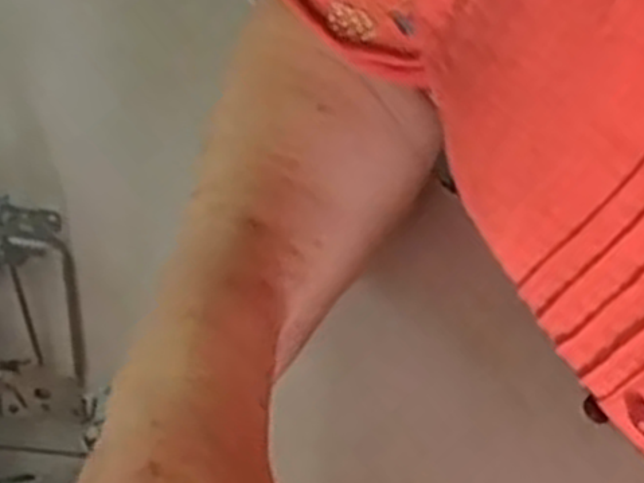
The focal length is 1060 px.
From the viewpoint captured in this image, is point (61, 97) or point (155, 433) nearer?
point (155, 433)

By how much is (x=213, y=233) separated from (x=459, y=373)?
135 mm

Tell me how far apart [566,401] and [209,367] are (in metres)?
0.173

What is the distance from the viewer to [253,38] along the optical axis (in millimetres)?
423

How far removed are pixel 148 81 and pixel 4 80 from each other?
0.238 ft

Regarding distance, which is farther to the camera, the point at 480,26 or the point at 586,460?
the point at 586,460

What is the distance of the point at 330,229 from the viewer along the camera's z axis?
387 mm

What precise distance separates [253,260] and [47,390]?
149mm

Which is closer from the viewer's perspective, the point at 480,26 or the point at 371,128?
the point at 480,26

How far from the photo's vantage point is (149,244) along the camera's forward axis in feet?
1.622

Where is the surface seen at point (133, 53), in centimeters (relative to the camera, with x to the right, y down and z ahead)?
(-9.8, -9.9, 57.3)

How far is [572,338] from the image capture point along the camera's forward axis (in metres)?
0.319

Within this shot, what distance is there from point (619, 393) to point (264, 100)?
172 mm

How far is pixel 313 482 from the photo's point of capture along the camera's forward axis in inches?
16.40

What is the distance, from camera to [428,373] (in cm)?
43.7

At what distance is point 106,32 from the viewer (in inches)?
22.58

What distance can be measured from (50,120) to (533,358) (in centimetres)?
28.0

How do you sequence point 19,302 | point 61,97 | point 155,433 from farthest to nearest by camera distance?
point 61,97 > point 19,302 > point 155,433

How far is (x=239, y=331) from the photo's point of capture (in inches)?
12.64

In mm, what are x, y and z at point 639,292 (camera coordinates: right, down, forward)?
(90, 15, 292)

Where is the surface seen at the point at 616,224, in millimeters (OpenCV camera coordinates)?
(83, -5, 290)

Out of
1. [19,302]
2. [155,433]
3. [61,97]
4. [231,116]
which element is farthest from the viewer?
[61,97]

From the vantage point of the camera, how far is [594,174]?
288 mm
